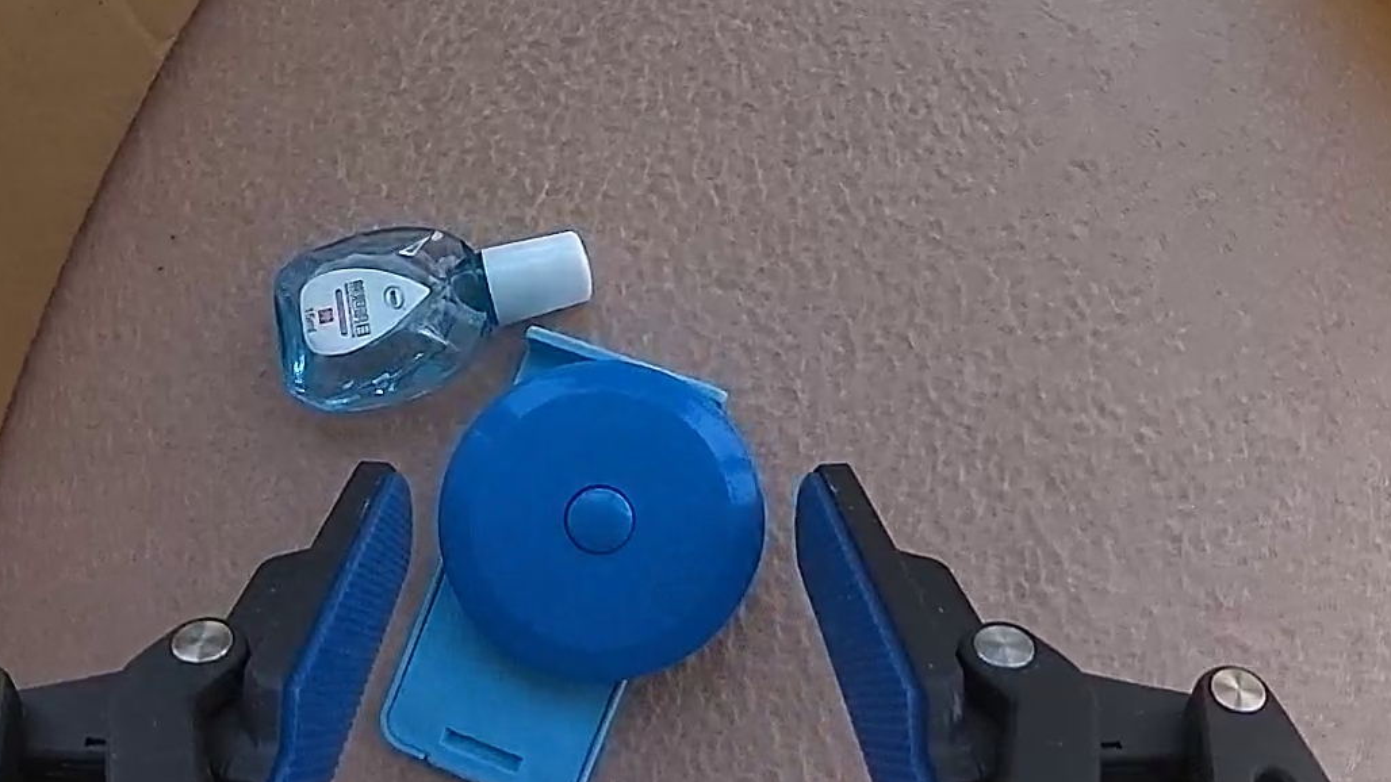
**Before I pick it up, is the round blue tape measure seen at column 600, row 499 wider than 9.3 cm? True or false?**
false

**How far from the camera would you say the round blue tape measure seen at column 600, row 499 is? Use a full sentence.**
The photo places the round blue tape measure seen at column 600, row 499 at a depth of 12.1 cm.

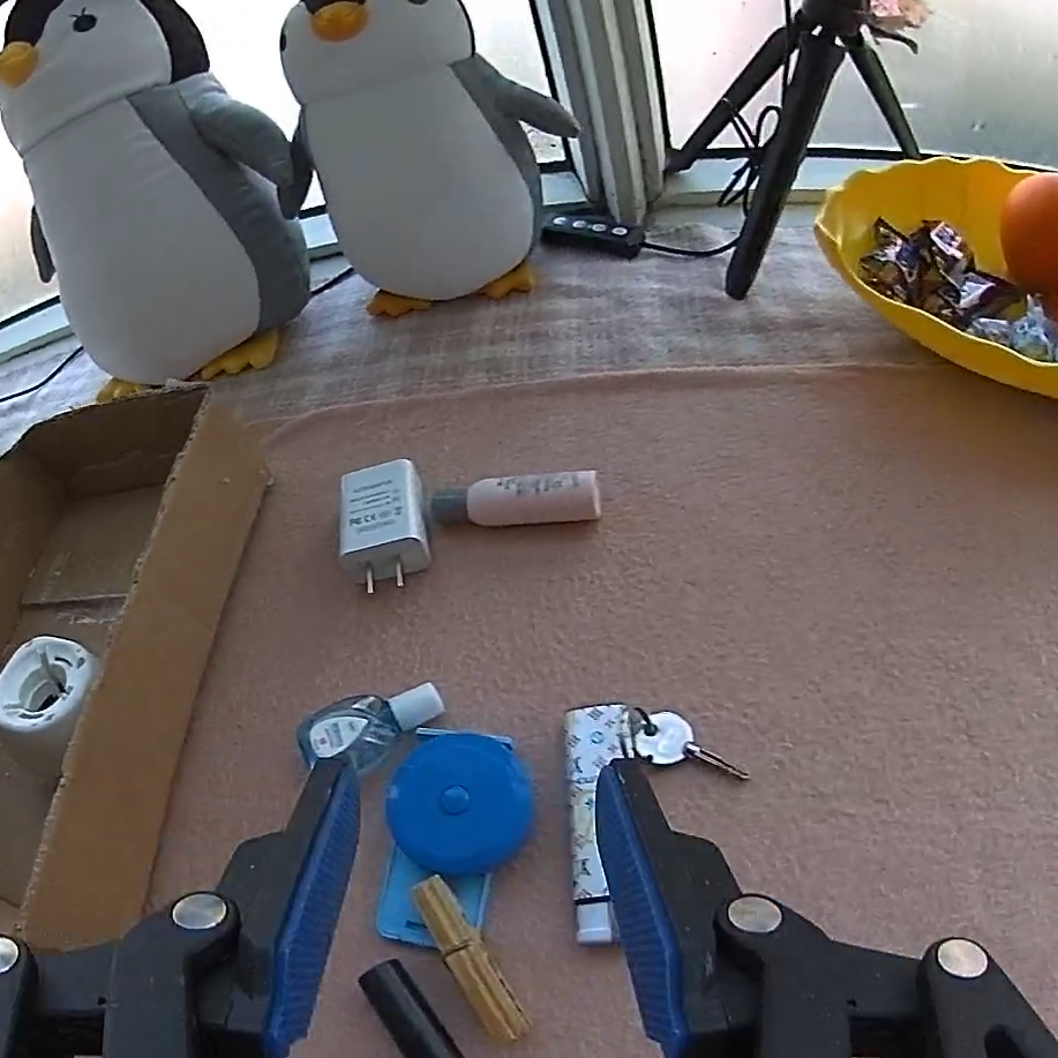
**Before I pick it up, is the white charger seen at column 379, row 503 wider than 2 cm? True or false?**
true

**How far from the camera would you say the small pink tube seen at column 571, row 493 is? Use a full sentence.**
The photo places the small pink tube seen at column 571, row 493 at a depth of 28.4 cm.

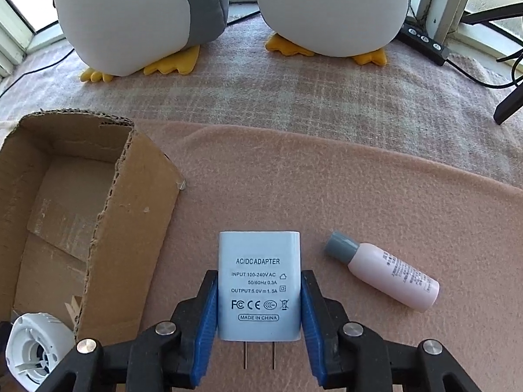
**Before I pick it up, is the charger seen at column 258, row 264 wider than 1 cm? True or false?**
true

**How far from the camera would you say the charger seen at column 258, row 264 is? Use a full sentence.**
The photo places the charger seen at column 258, row 264 at a depth of 10.6 cm.

